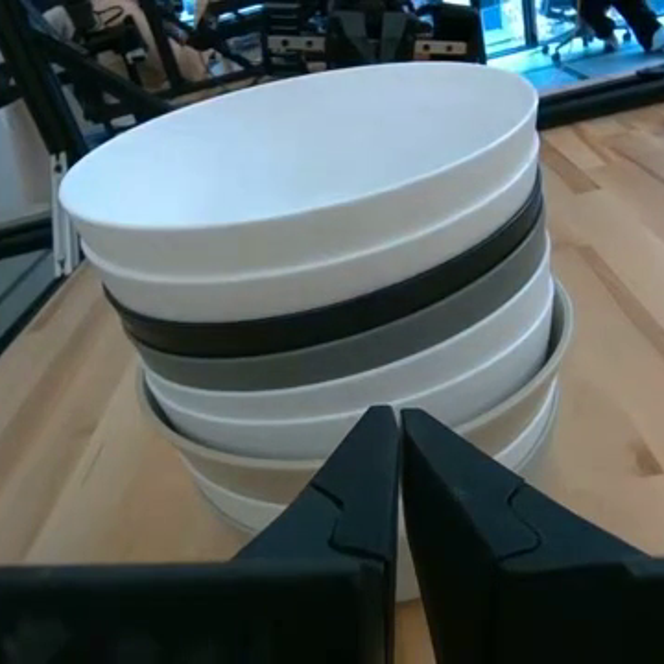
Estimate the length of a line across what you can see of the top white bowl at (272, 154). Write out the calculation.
Actual size ≈ 12.9 cm
Opposite edges: (74, 220), (534, 122)
Size in pixels = √((534 − 74)² + (220 − 122)²) = 470 px
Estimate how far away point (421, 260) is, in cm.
15.6
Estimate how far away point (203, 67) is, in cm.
189.5
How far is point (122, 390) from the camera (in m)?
0.42
